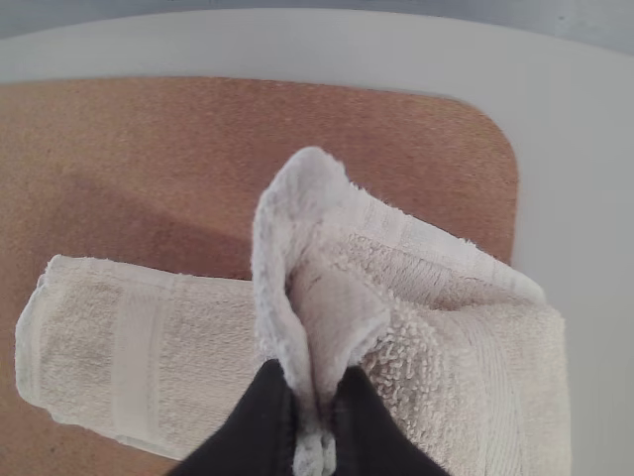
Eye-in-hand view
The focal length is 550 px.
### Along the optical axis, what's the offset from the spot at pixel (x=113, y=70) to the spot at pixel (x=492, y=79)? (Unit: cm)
-4.4 cm

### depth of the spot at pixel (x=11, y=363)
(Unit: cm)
28.7 cm

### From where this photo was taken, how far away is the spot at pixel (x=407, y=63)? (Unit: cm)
28.9 cm

